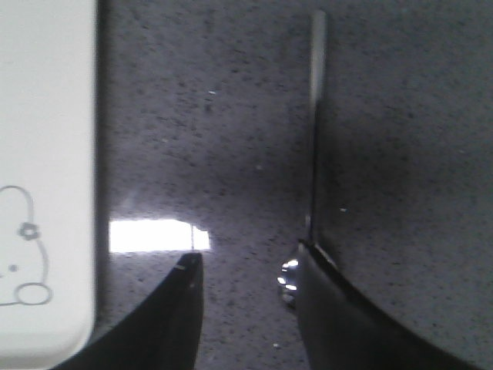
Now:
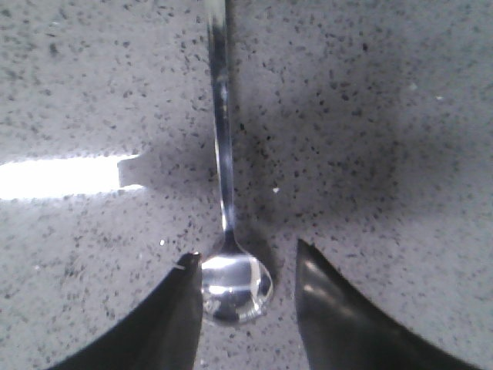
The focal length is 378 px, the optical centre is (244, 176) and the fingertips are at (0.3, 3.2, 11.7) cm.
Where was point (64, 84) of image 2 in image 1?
[210, 130]
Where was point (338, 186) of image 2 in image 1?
[388, 209]
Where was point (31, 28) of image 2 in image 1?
[196, 94]
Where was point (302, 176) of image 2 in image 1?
[362, 200]
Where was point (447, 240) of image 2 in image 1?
[467, 255]
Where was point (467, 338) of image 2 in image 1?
[485, 337]
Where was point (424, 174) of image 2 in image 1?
[450, 204]
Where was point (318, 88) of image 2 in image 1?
[377, 141]
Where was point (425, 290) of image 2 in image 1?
[451, 294]
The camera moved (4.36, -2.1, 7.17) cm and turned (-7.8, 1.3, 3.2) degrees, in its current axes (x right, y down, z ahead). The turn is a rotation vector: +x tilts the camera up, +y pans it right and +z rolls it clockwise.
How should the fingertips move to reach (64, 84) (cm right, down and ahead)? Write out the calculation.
Same point in image 1: (210, 130)
Lens distortion: small
Without the rotation = (210, 130) rotated by (7.8, -1.3, -3.2) degrees = (196, 79)
Shift in x = 196 - 64 = 132 px
Pixels from centre = 196 - 244 = -48 px
Depth = (focal length * move right - pixels from centre * move ahead) / shift = (378 * 4.36 - (-48) * 7.17) / 132 = (1648.08 - (-344.16)) / 132 = 1992.24 / 132 = 15.1 cm
Right of the camera = (x - centre x) * depth / focal length = (64 - 244) * 15.1 / 378 = -7.2 cm
Down from the camera = (y - centre y) * depth / focal length = (84 - 176) * 15.1 / 378 = -3.7 cm
Offset = (right, down, depth) - fingertips = (-7.2, -3.7, 15.1) - (0.3, 3.2, 11.7) = (-7.5, -6.9, 3.4) cm
Between the fingers? no
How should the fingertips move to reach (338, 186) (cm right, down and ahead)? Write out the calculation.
Same point in image 1: (388, 209)
Lens distortion: small
Without the rotation = (388, 209) rotated by (7.8, -1.3, -3.2) degrees = (378, 150)
Shift in x = 378 - 338 = 40 px
Pixels from centre = 378 - 244 = 134 px
Depth = (focal length * move right - pixels from centre * move ahead) / shift = (378 * 4.36 - 134 * 7.17) / 40 = (1648.08 - 960.78) / 40 = 687.3 / 40 = 17.2 cm
Right of the camera = (x - centre x) * depth / focal length = (338 - 244) * 17.2 / 378 = 4.3 cm
Down from the camera = (y - centre y) * depth / focal length = (186 - 176) * 17.2 / 378 = 0.5 cm
Offset = (right, down, depth) - fingertips = (4.3, 0.5, 17.2) - (0.3, 3.2, 11.7) = (4.0, -2.7, 5.5) cm
Between the fingers? no
